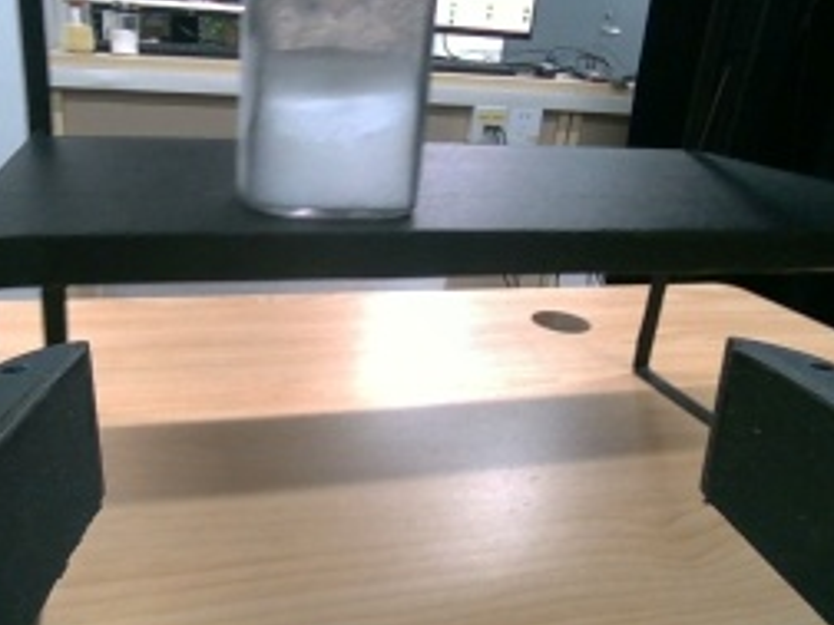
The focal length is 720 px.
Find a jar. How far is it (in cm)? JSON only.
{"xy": [335, 74], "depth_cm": 22.1}
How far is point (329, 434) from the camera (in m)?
0.43
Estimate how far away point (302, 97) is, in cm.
22.3
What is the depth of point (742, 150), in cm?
148.2
